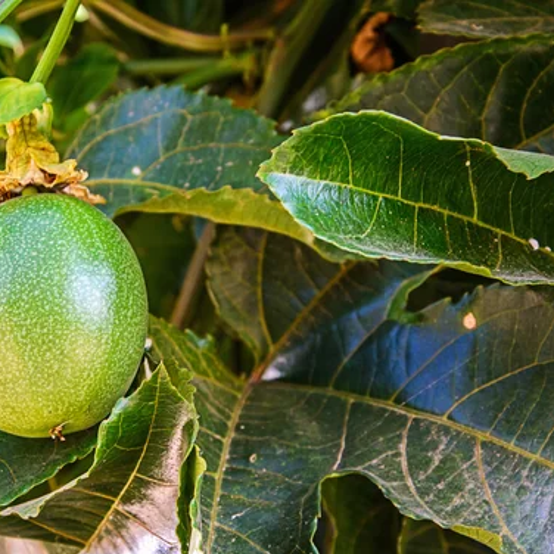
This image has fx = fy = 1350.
Q: Find the real distance, not the image one, between the green passion fruit at (39, 316) and the leaf midrib at (447, 212). Round it.
A: 4 in
